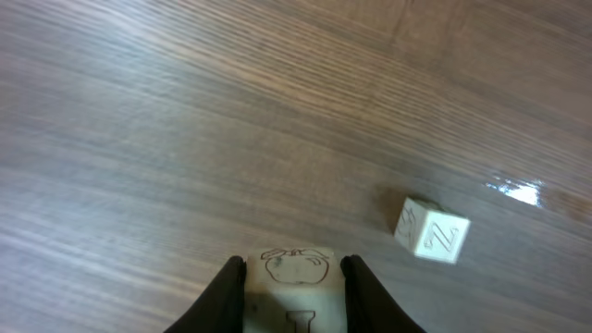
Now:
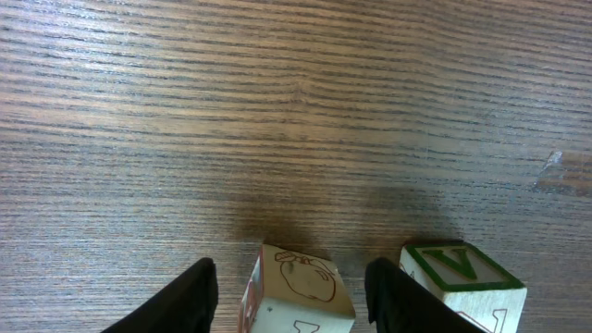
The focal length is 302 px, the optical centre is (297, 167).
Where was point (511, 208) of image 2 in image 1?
[469, 191]
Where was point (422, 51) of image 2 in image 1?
[437, 92]
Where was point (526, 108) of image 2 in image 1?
[485, 136]
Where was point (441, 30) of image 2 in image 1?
[448, 85]
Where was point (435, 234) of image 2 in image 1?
[425, 195]
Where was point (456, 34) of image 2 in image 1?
[455, 89]
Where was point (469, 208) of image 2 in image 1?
[447, 185]
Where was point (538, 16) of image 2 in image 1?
[496, 90]
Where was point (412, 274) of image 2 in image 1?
[411, 208]
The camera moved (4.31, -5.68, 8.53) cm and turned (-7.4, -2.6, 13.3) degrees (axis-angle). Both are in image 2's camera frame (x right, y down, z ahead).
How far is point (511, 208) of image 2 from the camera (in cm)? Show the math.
Same point in image 1: (469, 191)
Lens distortion: small
Without the rotation = (469, 191) rotated by (7.4, 2.6, -13.3) degrees = (485, 109)
Shift in y = 109 - 208 = -99 px
Pixels from centre = 109 - 167 = -58 px
Depth = (focal length * move down - pixels from centre * move ahead) / shift = (302 * (-5.68) - (-58) * 8.53) / (-99) = (-1715.36 - (-494.74)) / (-99) = -1220.62 / (-99) = 12.3 cm
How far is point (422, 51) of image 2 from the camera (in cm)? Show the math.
Same point in image 1: (437, 92)
Lens distortion: small
Without the rotation = (437, 92) rotated by (7.4, 2.6, -13.3) degrees = (434, 12)
Shift in y = 12 - 51 = -39 px
Pixels from centre = 12 - 167 = -155 px
Depth = (focal length * move down - pixels from centre * move ahead) / shift = (302 * (-5.68) - (-155) * 8.53) / (-39) = (-1715.36 - (-1322.15)) / (-39) = -393.21 / (-39) = 10.1 cm
